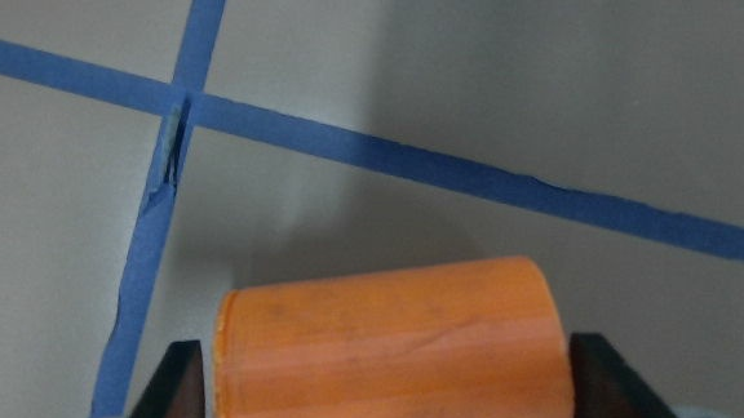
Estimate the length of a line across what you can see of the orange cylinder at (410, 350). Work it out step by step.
True size ≈ 8.1 cm
Opposite edges: (215, 350), (567, 350)
Size in pixels = 567 − 215 = 352 px
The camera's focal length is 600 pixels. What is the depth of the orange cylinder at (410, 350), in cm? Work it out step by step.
Distance from the camera = focal length × true size ÷ size in pixels = 600 × 8.1 ÷ 352 = 13.8 cm
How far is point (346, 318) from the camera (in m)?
0.142
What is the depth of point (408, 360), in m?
0.136
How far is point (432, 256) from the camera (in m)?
0.178
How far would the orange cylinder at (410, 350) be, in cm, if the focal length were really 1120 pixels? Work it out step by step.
Distance from the camera = focal length × true size ÷ size in pixels = 1120 × 8.1 ÷ 352 = 25.8 cm
